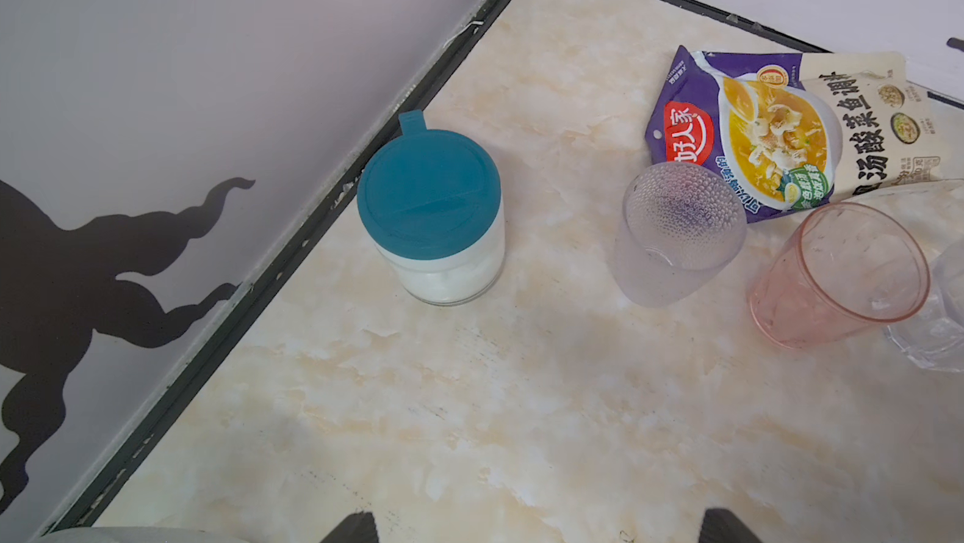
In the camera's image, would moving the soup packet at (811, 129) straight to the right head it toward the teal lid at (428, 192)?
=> no
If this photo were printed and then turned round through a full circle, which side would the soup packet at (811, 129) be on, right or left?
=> right
